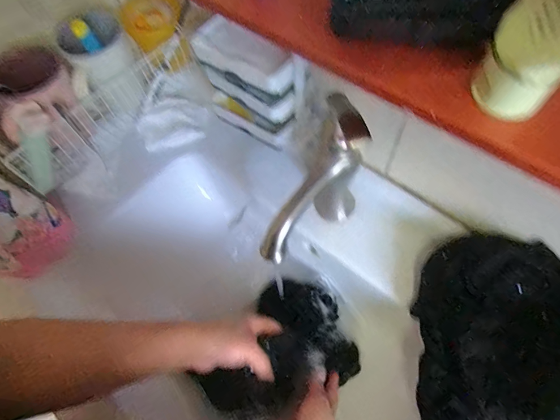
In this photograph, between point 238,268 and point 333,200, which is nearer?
point 333,200

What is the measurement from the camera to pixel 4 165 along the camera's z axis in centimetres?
40.7

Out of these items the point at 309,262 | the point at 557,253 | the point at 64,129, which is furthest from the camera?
the point at 309,262

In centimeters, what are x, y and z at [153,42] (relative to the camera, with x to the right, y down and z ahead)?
(-16.1, -21.4, 46.0)

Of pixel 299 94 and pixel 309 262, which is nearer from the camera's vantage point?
pixel 299 94

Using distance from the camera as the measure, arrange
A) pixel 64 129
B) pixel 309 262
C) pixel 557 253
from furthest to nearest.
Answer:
pixel 309 262 → pixel 64 129 → pixel 557 253

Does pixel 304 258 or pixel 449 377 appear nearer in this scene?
pixel 449 377

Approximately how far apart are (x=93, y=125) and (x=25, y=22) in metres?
0.147

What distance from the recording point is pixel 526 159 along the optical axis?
0.204 meters

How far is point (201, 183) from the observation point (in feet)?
1.908

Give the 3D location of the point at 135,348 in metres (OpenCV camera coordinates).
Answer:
(-0.145, 0.140, 0.362)

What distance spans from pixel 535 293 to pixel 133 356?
41.7 cm

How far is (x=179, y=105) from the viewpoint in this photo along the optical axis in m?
0.600

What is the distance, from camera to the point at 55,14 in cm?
46.9

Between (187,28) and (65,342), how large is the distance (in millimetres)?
399

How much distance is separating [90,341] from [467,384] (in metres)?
0.381

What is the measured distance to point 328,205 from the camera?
505mm

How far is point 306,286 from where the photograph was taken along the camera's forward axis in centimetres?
51.6

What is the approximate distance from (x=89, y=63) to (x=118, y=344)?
32.0 centimetres

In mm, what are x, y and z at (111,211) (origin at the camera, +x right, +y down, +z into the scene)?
(-253, 2, 543)

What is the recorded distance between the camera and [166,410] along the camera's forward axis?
39.9 centimetres

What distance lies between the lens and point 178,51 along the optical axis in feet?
1.613

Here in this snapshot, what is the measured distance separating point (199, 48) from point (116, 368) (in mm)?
352
